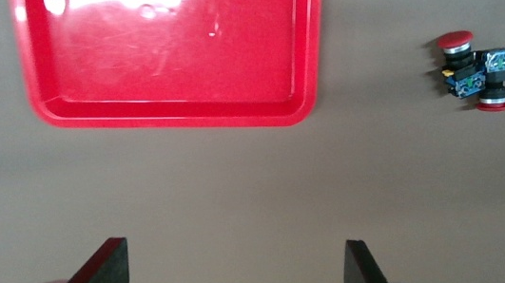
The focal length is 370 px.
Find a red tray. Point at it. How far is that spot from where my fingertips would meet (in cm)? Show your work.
Where the fingertips would meet: pixel (236, 261), depth ≈ 16.4 cm
Red tray: pixel (166, 111), depth ≈ 44.9 cm
Ahead = object depth - fingertip depth = 44.9 - 16.4 = 28.5 cm
Right of the fingertips ≈ -10.3 cm
Down from the fingertips ≈ -7.6 cm
Distance = √(ahead² + right² + down²) = √(28.5² + (-10.3)² + (-7.6)²) = 31.2 cm
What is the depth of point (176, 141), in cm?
47.6
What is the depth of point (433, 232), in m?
0.542
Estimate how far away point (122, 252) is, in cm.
14.5
